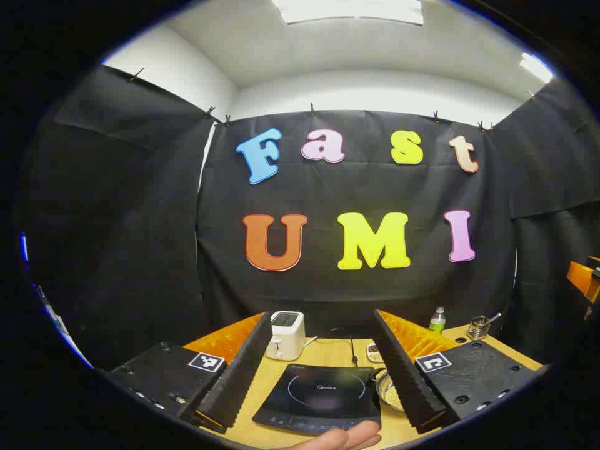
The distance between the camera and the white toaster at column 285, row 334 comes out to 21.9 in.
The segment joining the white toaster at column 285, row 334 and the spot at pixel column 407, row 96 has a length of 65.9 in.
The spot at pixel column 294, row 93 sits 47.6 in from the camera.
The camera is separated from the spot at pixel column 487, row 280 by 26.4 in.
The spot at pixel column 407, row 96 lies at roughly 37.9 in from the camera.
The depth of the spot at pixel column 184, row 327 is 31.0 in.
